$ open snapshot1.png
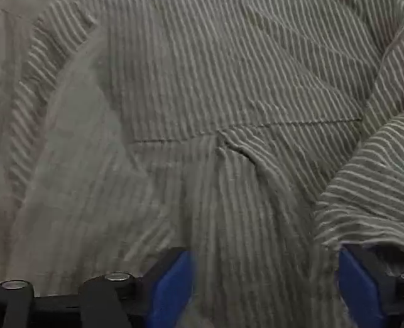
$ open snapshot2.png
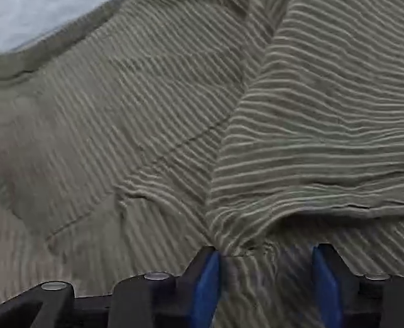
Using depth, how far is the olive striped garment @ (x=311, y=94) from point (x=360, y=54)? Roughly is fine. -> 4 cm
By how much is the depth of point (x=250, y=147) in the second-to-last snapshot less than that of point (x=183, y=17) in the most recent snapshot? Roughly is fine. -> 7 cm
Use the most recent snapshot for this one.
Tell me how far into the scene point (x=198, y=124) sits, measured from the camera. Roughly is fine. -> 24 cm
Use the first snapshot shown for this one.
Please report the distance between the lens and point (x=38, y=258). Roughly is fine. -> 15 cm
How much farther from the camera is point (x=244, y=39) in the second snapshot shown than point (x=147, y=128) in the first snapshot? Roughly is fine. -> 5 cm
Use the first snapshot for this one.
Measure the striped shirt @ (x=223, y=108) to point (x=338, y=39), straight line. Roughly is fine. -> 10 cm
